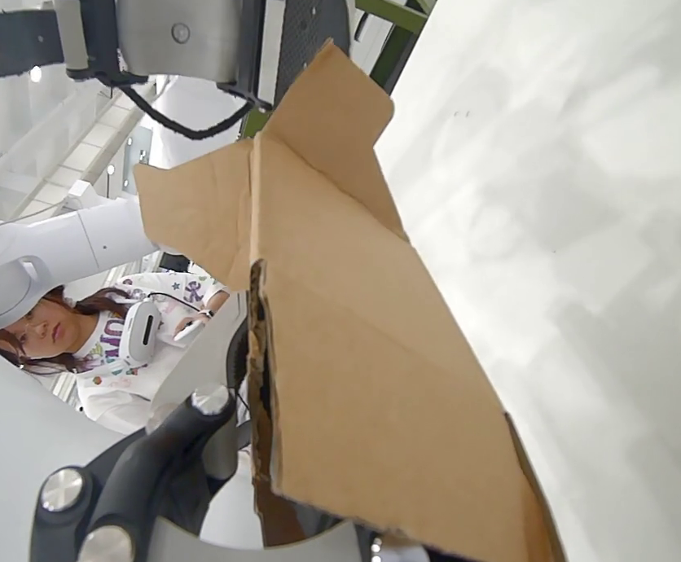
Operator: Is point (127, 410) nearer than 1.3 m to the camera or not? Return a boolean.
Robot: True
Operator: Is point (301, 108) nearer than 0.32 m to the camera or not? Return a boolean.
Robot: True
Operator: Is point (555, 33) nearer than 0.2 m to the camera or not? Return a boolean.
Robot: False
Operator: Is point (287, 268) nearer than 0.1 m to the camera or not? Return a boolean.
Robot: True
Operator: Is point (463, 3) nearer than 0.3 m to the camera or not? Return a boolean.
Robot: False
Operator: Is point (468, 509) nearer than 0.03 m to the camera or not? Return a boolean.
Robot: False
